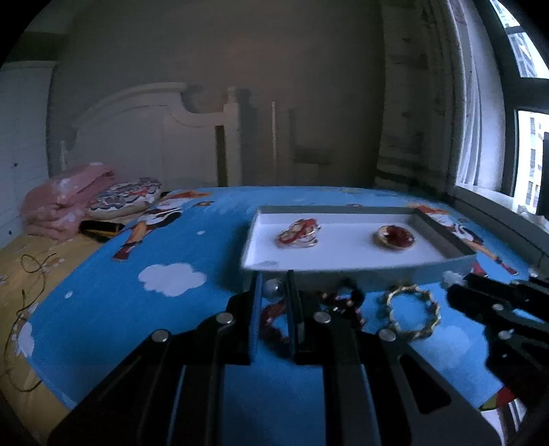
Operator: I'm trying to tell which is farther from the camera, the spot at pixel 274,238 or the pearl seen at 272,289.
Robot: the spot at pixel 274,238
Operator: whether the shallow white tray seen at 261,233 is farther from the viewer than the white headboard seen at 154,137
(yes/no)
Robot: no
Operator: I want to know how far the patterned pillow seen at 126,195 is from the camera.
Robot: 66.2 cm
